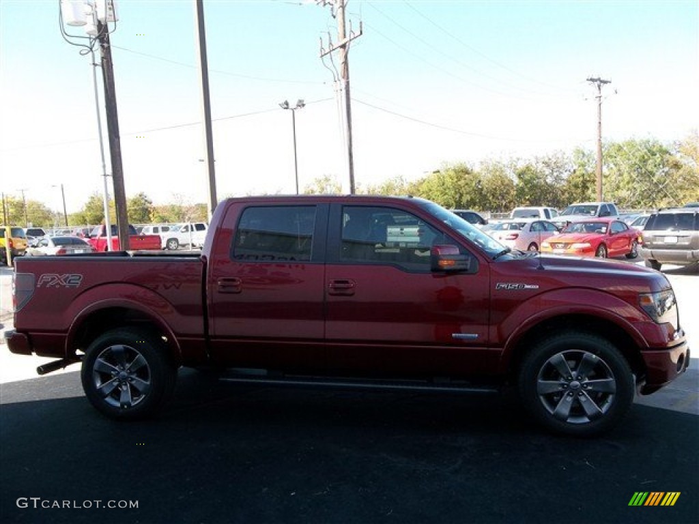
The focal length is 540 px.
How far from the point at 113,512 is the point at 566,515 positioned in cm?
260

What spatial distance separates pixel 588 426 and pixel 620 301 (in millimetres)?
963

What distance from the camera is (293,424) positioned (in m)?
4.55

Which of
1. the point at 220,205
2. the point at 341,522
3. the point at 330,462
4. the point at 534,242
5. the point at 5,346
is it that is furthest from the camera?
the point at 534,242

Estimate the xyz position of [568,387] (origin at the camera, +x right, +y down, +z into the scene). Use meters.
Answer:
(1.63, 0.94, 4.07)

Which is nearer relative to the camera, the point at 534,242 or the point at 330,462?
the point at 330,462

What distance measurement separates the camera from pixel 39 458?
13.0ft

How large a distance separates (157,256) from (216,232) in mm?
694

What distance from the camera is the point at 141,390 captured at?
4598mm

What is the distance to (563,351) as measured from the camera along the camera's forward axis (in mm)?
4062

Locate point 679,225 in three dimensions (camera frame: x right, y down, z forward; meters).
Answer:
(8.21, -0.91, 13.55)

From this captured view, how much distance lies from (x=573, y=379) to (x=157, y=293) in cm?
337

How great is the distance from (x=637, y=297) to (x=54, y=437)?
15.2 ft

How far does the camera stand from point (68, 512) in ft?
10.5

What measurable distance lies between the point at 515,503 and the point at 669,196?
7632cm

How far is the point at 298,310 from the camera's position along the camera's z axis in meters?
4.34

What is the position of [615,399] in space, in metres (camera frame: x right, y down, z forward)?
(1.95, 1.01, 4.00)

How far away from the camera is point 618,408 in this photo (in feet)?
13.1

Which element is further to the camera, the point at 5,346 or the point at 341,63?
the point at 341,63

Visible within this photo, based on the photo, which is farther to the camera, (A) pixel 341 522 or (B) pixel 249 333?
(B) pixel 249 333

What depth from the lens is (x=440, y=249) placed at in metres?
4.03

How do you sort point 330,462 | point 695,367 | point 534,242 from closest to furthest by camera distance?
point 330,462 → point 695,367 → point 534,242

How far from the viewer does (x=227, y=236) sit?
15.0ft
